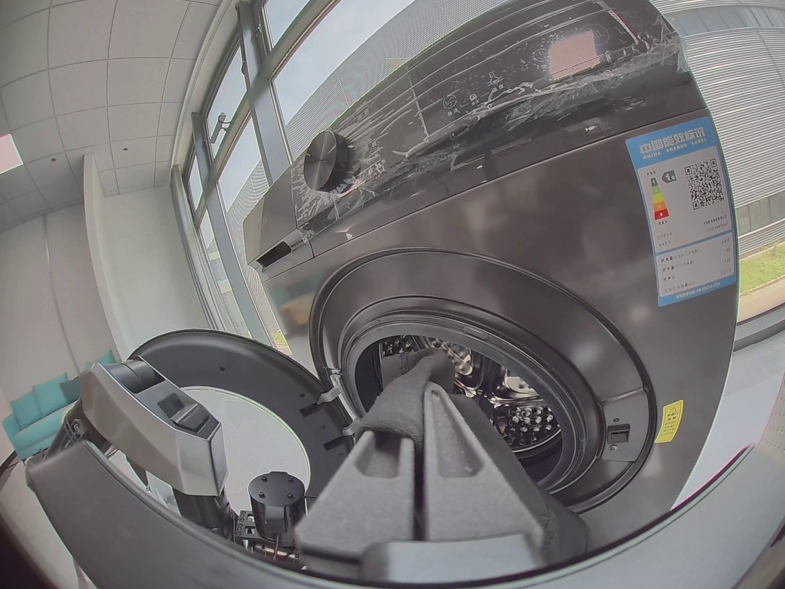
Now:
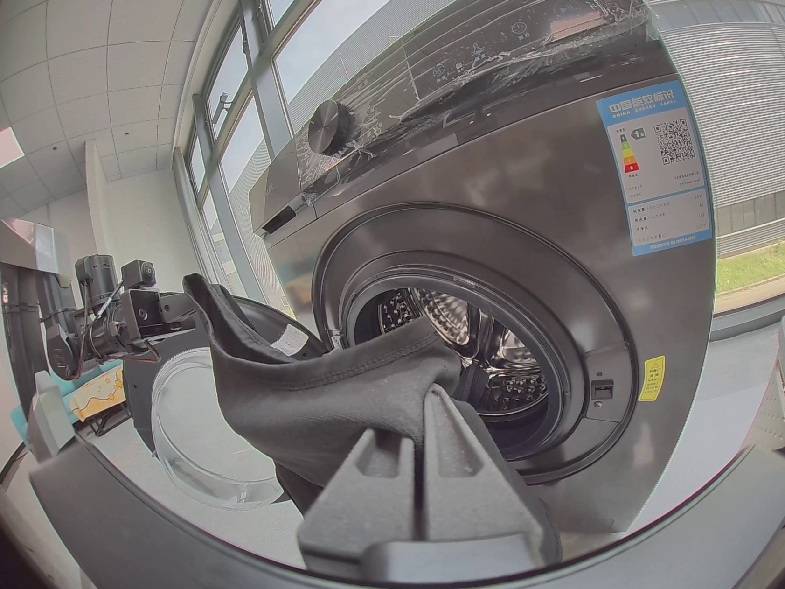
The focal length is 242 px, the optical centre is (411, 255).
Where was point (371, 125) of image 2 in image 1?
[373, 161]
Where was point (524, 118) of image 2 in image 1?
[544, 158]
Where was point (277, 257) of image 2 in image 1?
[273, 291]
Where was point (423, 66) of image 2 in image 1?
[432, 97]
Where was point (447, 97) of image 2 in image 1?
[459, 133]
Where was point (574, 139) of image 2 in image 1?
[599, 183]
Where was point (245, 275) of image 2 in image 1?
[240, 296]
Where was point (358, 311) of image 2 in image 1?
[359, 354]
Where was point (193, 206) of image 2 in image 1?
[190, 225]
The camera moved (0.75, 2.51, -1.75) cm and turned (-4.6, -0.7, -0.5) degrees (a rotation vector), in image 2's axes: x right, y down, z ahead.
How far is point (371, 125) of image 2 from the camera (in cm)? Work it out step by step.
Match in image 1: (373, 161)
Lens distortion: too large to triangulate
Depth by eye ≈ 20.7 cm
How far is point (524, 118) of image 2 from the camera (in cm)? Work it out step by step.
Match in image 1: (544, 158)
Lens distortion: too large to triangulate
Depth by eye ≈ 14.6 cm
